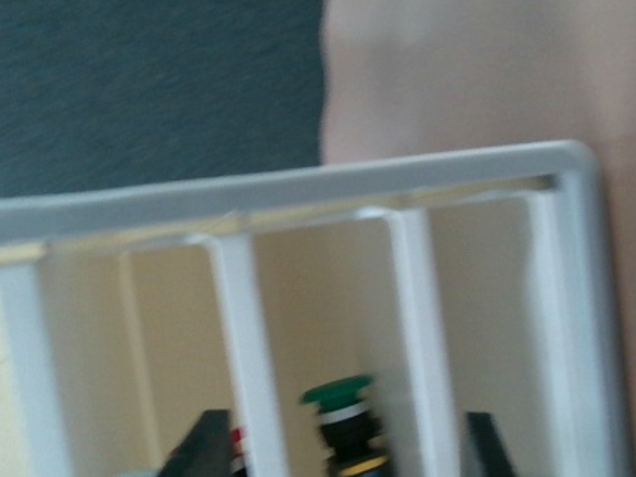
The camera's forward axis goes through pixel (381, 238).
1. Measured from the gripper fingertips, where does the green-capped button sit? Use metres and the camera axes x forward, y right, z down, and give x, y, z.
0.121, -0.003, 0.046
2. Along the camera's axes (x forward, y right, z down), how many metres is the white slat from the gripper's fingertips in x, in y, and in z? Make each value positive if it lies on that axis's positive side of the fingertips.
0.066, 0.024, -0.011
